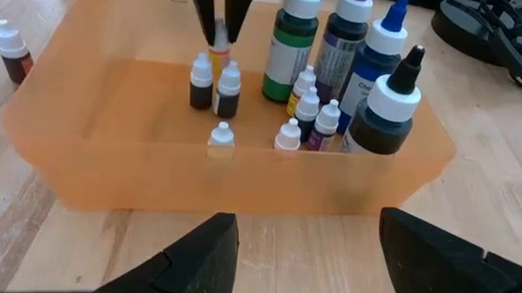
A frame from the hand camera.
### Moving sideways, through which edge could the orange bin near (145, 170) leave the frame only after the longer trip: left or right? Answer in JSON.
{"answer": "right"}

### Which half, top or bottom, does the orange bin near (145, 170) occupy after the frame is given a three-quarter turn clockwise? Answer in JSON.
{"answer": "bottom"}

